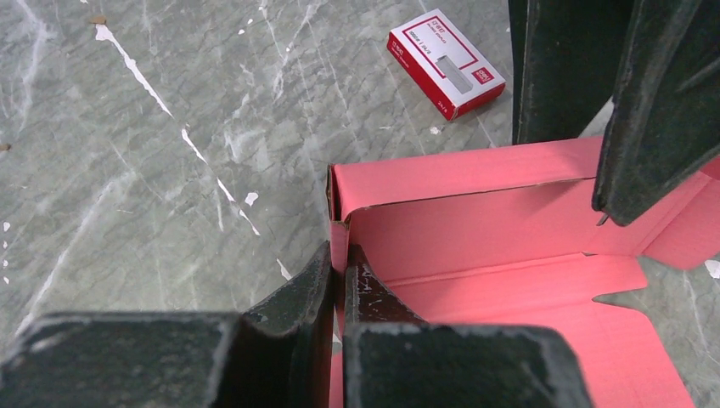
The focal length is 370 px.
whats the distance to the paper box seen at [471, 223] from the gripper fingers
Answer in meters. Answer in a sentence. From the fingertips, the distance to the paper box seen at [471, 223] comes to 0.053 meters.
